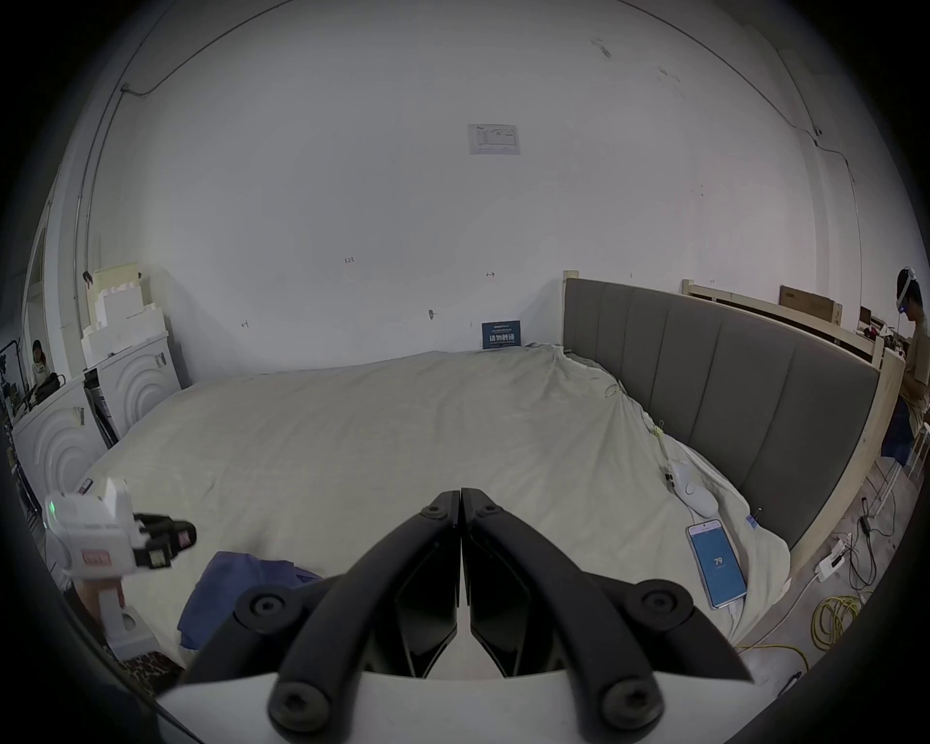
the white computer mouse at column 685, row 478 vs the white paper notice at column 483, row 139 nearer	the white computer mouse
